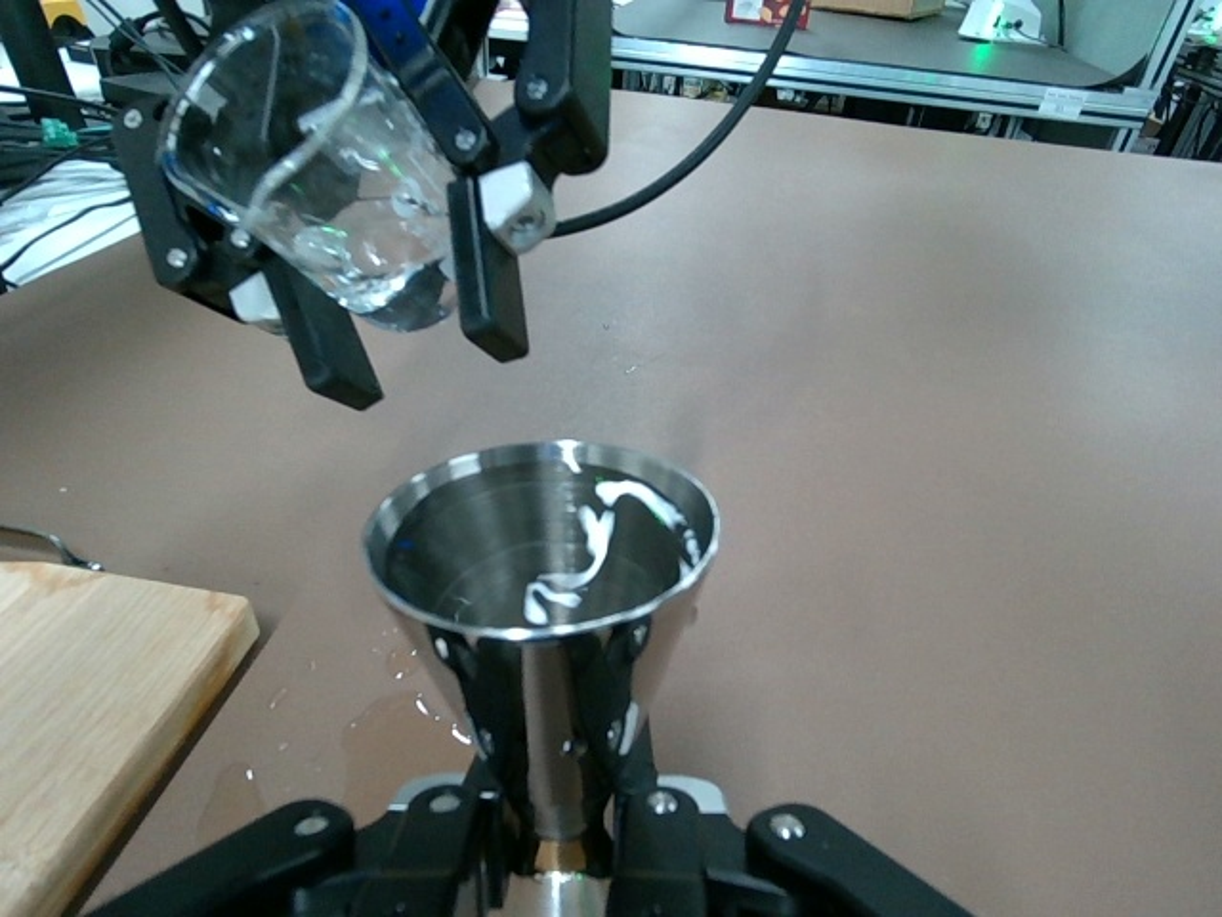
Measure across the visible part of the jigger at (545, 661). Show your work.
True size ≈ 3.6 cm
Endpoints: (451, 708), (698, 586)
Size in pixels = sqrt((698 - 451)^2 + (708 - 586)^2) = 275 px
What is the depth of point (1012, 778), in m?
0.237
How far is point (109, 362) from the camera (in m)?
0.400
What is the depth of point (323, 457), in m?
0.345
